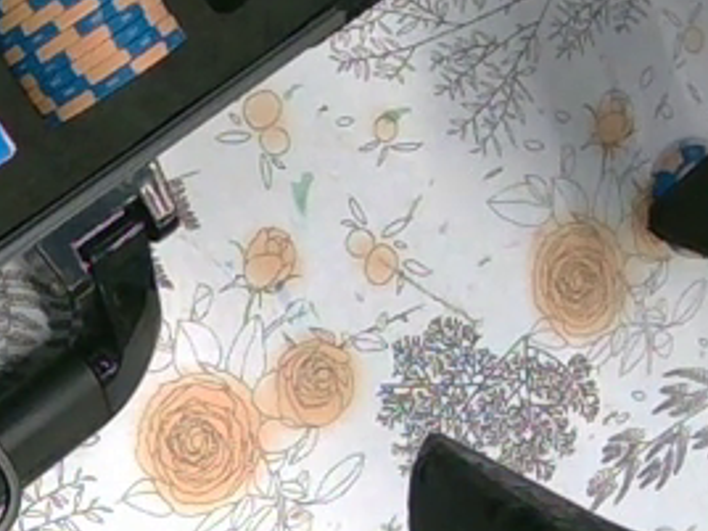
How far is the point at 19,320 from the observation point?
0.295 meters

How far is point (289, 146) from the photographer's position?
1.135 ft

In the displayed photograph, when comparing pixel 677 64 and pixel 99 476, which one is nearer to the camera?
pixel 99 476

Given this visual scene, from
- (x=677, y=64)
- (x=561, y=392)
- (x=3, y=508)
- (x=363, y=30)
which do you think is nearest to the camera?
(x=3, y=508)

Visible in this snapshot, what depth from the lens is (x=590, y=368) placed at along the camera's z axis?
406 millimetres

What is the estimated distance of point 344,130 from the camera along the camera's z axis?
0.357 meters

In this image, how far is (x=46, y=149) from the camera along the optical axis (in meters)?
0.248

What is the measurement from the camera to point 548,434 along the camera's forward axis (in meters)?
0.395

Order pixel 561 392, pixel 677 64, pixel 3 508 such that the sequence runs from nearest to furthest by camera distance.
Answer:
1. pixel 3 508
2. pixel 561 392
3. pixel 677 64

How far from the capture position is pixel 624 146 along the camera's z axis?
417 millimetres

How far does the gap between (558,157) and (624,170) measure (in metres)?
0.028

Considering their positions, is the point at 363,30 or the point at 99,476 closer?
the point at 99,476

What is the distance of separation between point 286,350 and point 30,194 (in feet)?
0.385

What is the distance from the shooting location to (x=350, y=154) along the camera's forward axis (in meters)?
0.358

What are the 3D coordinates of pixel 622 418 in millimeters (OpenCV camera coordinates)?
(87, 52, 413)

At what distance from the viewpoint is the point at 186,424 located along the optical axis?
0.323 metres

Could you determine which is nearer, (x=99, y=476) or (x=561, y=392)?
(x=99, y=476)

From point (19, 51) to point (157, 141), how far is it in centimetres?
3.9

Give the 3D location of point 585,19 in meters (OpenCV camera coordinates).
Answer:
(0.073, -0.081, 0.410)

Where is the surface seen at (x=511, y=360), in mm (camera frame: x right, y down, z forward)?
(48, 31, 388)

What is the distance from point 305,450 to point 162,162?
0.096 metres

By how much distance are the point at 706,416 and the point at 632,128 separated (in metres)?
0.104

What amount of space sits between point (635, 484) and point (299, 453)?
0.131 m
